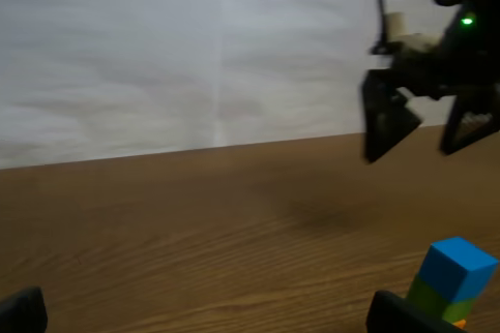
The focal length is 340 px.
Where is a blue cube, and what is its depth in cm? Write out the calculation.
Pixel: (457, 269)
Endpoints: (440, 295), (471, 244)
Size in pixels = sqrt((471 - 440)**2 + (295 - 244)**2) = 60 px
Physical size ~ 3.8 cm
Distance = focal length * physical size / size in pixels = 340 * 3.8 / 60 = 21.5 cm
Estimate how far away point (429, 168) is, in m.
0.634
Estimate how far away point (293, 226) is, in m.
0.452
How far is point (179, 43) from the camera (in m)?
0.576
